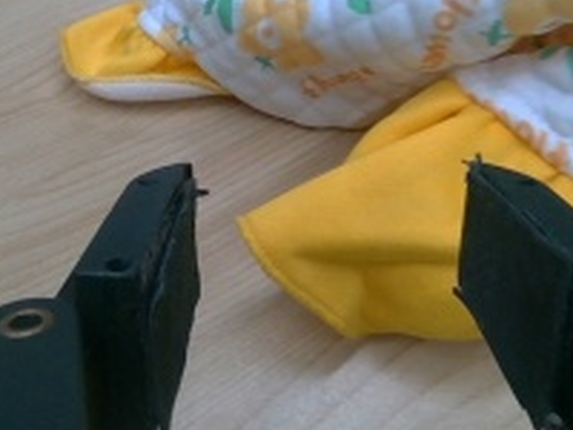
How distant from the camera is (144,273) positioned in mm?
75

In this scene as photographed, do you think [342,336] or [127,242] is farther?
[342,336]

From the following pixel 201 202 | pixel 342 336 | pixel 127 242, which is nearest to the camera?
pixel 127 242

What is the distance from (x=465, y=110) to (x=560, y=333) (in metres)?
0.099

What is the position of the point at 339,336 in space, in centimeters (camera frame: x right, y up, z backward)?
(1.5, -3.4, -17.7)

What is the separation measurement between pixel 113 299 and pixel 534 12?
0.119 metres

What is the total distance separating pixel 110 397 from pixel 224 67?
5.72 inches

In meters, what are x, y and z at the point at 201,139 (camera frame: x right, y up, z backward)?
(-0.029, 0.027, -0.214)

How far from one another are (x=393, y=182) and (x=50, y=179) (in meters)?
0.117

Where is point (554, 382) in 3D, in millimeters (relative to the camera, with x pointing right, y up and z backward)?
(32, -20, -77)

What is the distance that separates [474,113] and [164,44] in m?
0.113

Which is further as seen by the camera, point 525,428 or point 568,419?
point 525,428

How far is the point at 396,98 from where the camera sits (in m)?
0.192

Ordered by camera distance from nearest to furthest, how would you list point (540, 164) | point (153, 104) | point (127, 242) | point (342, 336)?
1. point (127, 242)
2. point (540, 164)
3. point (342, 336)
4. point (153, 104)

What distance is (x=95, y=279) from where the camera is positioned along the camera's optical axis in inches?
2.81

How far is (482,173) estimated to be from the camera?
95 mm

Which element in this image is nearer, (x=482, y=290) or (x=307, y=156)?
(x=482, y=290)

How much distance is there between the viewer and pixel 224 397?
16.7 cm

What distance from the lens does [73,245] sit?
191mm

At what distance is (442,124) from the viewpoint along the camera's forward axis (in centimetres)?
15.8

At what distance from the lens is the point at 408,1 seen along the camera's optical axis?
0.520ft

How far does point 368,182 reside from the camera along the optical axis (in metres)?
0.152

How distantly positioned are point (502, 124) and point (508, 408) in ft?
0.242
